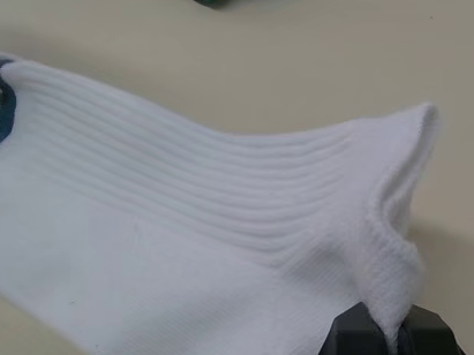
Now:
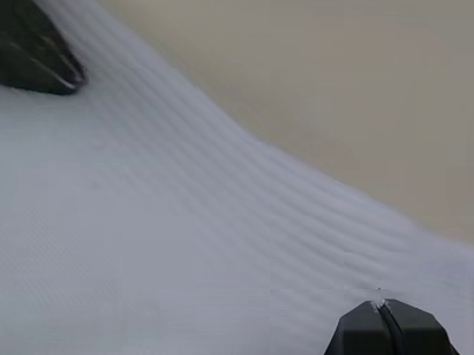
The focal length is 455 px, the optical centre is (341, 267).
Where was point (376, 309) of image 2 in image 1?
moved
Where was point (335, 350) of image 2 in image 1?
on the gripper
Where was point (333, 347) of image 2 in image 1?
on the gripper
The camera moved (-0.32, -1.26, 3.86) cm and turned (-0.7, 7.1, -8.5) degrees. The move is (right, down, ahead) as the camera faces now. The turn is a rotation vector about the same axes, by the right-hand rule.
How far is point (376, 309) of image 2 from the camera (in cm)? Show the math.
Same point in image 1: it moved, so can't triangulate
Depth ≈ 8.4 cm
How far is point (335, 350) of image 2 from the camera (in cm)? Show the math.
Same point in image 1: it moves with the camera, so can't triangulate
Depth ≈ 7.2 cm
